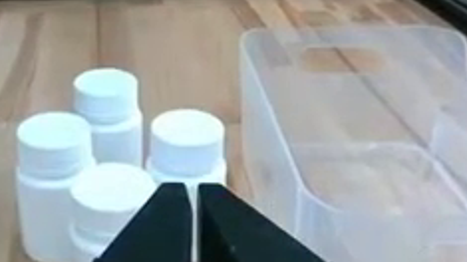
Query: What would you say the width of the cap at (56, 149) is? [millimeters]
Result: 34 millimeters.
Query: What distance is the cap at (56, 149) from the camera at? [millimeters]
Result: 302 millimeters.
